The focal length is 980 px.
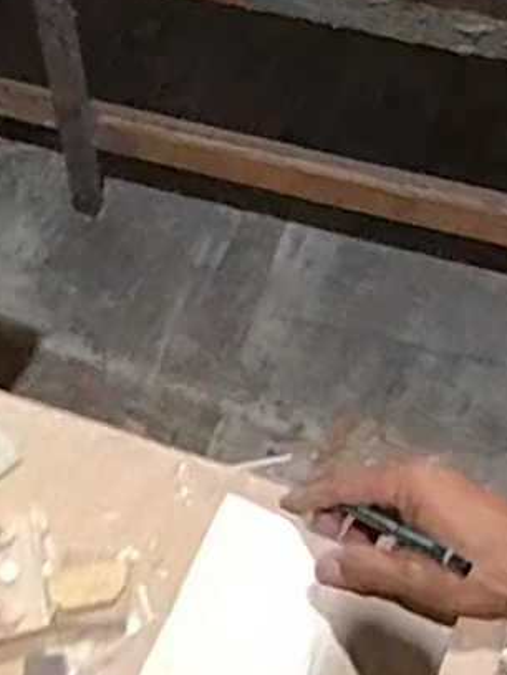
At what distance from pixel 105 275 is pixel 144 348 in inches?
8.24

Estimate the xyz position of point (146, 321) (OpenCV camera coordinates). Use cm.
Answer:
(-18.7, -2.9, 169.1)

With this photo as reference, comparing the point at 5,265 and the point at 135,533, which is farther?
the point at 5,265

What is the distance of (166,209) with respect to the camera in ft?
6.043

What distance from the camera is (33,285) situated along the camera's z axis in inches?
66.42

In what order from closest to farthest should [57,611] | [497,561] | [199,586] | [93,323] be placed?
[497,561] < [199,586] < [57,611] < [93,323]

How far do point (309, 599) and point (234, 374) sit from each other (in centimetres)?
109.7

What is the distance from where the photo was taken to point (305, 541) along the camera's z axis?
1.877 feet

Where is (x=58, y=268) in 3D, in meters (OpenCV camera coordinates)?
(-0.351, -0.125, 1.734)

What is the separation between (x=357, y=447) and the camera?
1.561m

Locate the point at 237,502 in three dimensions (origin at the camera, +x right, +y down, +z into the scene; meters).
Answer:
(-0.010, 0.094, 0.577)

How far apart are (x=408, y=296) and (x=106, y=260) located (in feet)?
1.814

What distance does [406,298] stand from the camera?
1725 millimetres

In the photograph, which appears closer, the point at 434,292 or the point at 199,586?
the point at 199,586

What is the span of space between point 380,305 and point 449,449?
27.6 centimetres

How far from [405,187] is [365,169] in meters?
0.069

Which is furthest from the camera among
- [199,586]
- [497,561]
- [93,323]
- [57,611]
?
[93,323]

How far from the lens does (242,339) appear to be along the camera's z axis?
1.668 meters

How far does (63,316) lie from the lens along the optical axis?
5.497 feet

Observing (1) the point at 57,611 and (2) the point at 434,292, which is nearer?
(1) the point at 57,611

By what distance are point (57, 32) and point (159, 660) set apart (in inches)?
49.52

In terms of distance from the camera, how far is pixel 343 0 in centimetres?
125.1

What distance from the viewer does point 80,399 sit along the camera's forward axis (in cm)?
175.6
